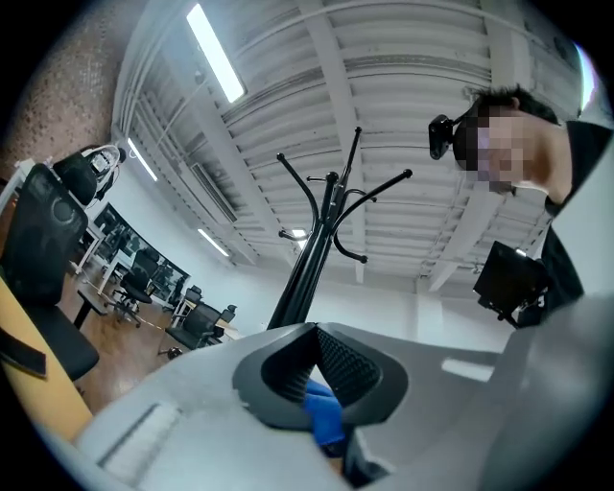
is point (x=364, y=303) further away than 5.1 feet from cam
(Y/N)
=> Y
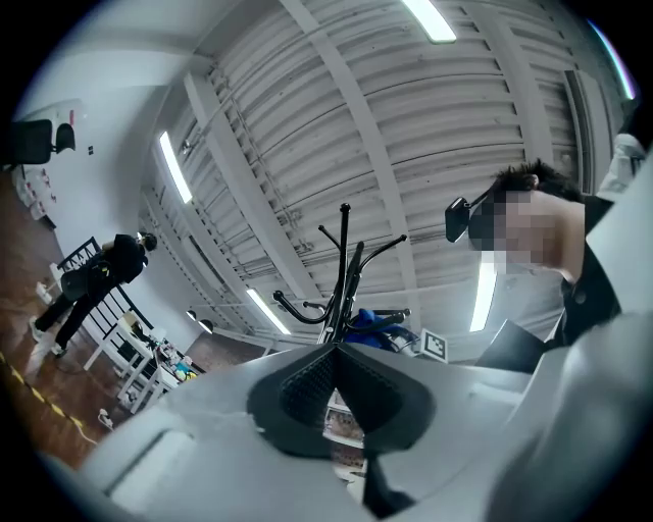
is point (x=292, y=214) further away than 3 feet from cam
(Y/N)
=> Y
